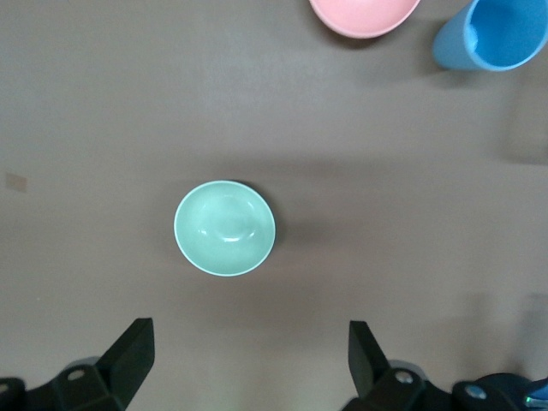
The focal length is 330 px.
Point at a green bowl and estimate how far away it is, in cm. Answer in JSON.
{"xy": [223, 226], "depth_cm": 48.9}
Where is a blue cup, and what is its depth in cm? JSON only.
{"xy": [493, 34], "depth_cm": 38.7}
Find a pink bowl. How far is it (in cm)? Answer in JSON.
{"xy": [358, 19], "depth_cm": 40.2}
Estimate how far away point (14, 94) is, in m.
0.45
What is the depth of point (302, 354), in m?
0.56
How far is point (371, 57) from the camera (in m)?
0.43
